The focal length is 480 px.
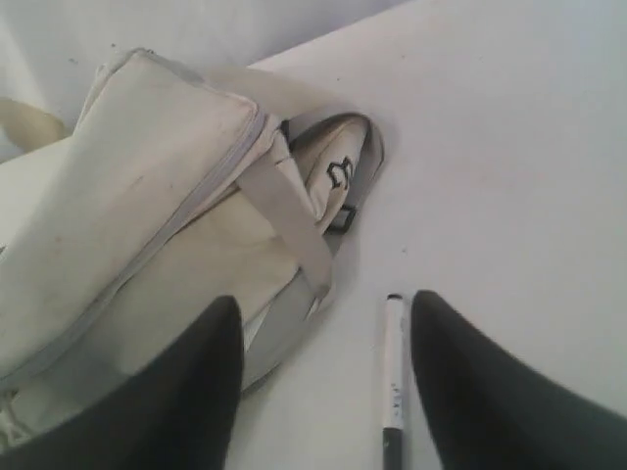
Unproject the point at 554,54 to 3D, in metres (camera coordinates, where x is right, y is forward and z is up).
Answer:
(0.250, 0.503, 0.165)

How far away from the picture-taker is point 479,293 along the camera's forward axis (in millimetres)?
389

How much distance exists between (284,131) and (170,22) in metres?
0.280

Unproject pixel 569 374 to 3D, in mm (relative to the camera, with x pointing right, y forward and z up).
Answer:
(176, 333, -110)

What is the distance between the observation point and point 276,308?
43.8 centimetres

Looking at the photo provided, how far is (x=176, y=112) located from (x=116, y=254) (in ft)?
0.440

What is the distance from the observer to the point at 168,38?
64.3cm

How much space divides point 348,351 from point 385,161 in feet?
0.670

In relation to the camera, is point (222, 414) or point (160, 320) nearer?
point (222, 414)

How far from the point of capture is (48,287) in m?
0.386

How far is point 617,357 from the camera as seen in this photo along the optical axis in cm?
32.9

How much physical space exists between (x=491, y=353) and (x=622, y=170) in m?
0.393

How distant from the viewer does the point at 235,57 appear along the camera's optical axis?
0.688m

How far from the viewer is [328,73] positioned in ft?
2.054

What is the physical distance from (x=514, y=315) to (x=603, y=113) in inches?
8.41

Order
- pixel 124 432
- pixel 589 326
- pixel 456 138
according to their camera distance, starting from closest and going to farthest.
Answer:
pixel 124 432 < pixel 589 326 < pixel 456 138

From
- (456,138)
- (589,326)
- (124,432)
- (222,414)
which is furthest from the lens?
(456,138)

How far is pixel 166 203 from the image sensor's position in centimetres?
39.8

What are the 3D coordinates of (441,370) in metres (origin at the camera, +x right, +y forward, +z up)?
(0.025, 0.095, -0.031)

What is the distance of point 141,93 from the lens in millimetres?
446

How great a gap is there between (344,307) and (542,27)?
1.239 feet

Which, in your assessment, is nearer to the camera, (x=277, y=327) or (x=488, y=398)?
(x=488, y=398)
